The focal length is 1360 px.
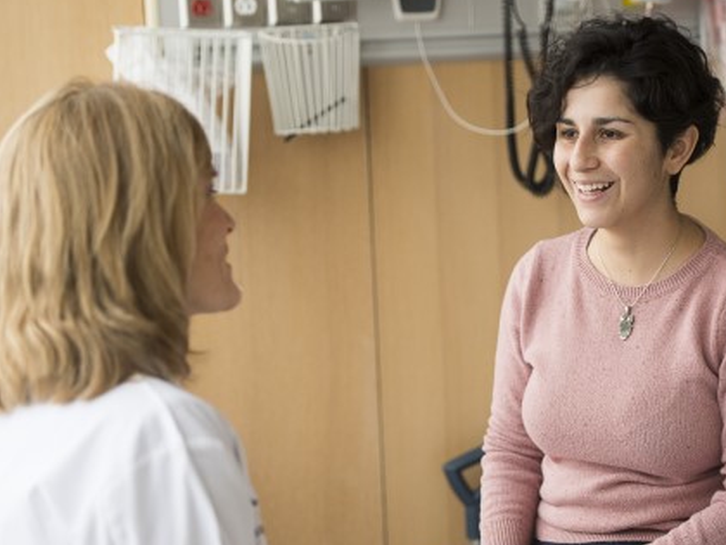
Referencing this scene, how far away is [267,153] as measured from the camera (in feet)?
9.83

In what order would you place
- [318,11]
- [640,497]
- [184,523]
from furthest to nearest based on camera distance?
[318,11], [640,497], [184,523]

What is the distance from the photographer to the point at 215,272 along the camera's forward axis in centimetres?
144

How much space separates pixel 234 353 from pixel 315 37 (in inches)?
28.3

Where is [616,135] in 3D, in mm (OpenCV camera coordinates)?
(375, -202, 2008)

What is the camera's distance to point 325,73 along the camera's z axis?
2.87 metres

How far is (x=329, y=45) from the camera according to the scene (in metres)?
2.86

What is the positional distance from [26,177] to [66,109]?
0.07 meters

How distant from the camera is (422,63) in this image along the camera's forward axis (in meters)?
3.00

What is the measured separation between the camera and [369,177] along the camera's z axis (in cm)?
302

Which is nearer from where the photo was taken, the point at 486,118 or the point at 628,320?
the point at 628,320

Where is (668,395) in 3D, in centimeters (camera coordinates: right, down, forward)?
(43, 17, 190)

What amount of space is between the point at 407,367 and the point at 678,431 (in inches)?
47.6

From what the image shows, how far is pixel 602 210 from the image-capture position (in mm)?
1998

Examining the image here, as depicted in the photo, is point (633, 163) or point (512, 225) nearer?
point (633, 163)

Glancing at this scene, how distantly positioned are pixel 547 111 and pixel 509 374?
0.41 meters

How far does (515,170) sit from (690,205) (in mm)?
431

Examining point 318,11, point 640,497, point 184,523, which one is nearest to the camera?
point 184,523

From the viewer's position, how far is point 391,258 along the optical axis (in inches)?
119

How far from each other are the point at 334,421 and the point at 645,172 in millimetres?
1255

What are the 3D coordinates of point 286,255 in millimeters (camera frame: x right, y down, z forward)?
(-171, -38, 3013)

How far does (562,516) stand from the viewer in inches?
79.0

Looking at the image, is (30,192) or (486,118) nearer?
(30,192)
